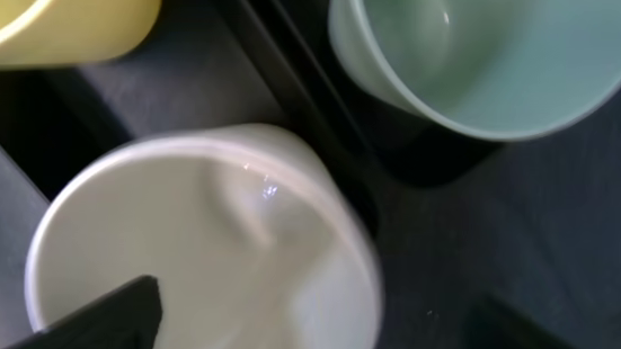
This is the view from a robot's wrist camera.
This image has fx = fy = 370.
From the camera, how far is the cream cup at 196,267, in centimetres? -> ~14.5cm
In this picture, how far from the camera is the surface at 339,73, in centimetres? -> ~15.8cm
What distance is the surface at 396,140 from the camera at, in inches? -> ~6.5in
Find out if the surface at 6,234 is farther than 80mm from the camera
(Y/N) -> Y
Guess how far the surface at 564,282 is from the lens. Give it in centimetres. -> ~18.8cm
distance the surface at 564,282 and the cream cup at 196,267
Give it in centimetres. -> ~18.2cm
